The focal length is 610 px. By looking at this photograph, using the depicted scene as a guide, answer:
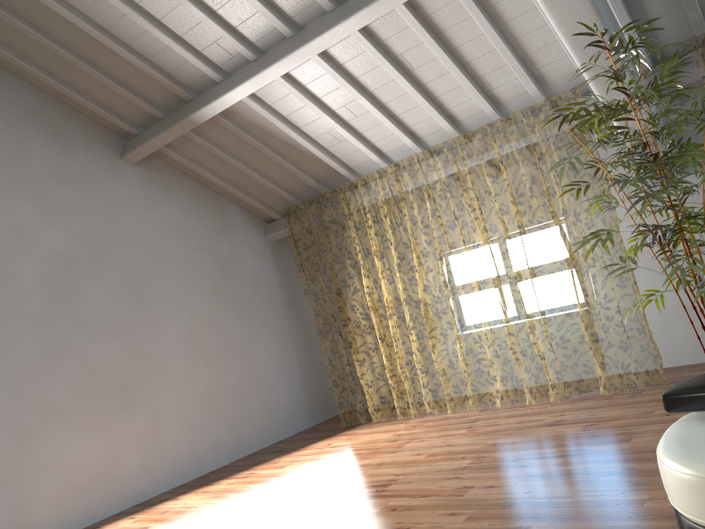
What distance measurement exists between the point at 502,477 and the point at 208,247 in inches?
169

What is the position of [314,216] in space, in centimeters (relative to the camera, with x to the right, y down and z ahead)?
(-108, -136, 1732)

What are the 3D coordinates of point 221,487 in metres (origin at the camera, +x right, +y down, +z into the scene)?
(-1.13, 1.91, 5.24)

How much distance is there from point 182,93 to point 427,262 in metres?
10.2

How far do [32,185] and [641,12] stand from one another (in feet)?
17.0

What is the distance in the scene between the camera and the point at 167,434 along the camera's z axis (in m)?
5.80

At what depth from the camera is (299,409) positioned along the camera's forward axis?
7271mm

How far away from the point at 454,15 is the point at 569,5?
3.44 ft

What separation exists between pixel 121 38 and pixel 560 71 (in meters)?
3.69

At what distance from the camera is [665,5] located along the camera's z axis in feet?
14.9

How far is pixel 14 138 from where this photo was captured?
210 inches

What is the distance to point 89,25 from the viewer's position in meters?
4.88

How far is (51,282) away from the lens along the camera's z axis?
5.28 m

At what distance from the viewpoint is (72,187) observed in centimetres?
566

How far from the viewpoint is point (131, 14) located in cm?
475

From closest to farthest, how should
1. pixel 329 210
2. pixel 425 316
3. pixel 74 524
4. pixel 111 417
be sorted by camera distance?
pixel 74 524 < pixel 111 417 < pixel 329 210 < pixel 425 316

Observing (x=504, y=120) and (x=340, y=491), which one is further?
(x=504, y=120)

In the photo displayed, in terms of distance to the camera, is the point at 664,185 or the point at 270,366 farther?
the point at 270,366

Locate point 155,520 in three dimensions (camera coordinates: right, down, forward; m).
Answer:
(-1.50, 1.95, 4.65)

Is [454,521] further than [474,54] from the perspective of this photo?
No

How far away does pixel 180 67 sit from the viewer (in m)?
5.33

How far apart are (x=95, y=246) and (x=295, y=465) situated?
2734 millimetres

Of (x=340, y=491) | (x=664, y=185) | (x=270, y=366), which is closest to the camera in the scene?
(x=664, y=185)
